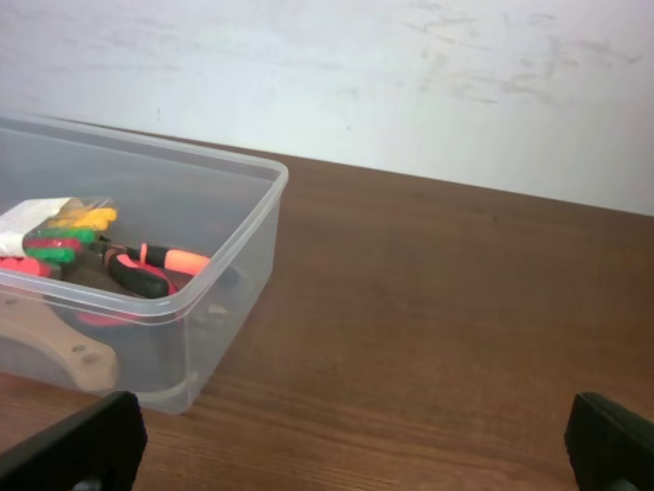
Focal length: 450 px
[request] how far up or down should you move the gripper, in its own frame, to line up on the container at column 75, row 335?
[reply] down: 69 mm
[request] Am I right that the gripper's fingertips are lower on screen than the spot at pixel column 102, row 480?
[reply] no
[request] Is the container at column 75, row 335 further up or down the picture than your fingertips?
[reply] up
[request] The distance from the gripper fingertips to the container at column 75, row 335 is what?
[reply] around 203 mm
